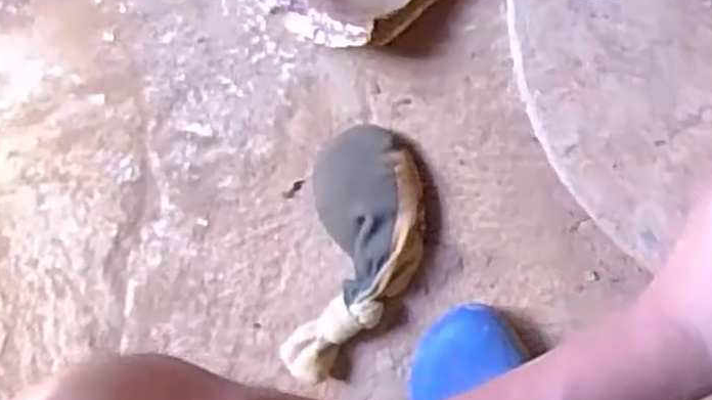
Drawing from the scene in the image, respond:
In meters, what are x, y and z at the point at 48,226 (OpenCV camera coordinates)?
(-0.271, 0.018, 0.778)

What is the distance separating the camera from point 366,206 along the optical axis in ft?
2.258

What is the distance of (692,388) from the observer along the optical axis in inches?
12.76

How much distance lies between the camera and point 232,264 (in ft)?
2.464

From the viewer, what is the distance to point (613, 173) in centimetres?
42.1

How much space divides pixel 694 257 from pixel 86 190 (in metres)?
0.584

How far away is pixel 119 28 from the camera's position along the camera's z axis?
0.762 meters

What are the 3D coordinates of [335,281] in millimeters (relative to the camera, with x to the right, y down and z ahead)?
(-14, 71, 738)

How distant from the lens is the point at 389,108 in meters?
0.718

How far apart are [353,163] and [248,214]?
0.122m

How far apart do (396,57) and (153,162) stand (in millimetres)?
241

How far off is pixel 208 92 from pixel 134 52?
0.258 feet

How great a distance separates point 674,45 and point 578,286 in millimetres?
333

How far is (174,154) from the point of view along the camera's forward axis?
754mm

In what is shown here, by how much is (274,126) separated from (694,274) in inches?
18.41

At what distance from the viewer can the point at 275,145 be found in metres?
0.740

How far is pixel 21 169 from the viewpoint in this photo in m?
0.782

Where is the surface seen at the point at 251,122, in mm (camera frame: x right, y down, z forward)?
(-92, -74, 743)
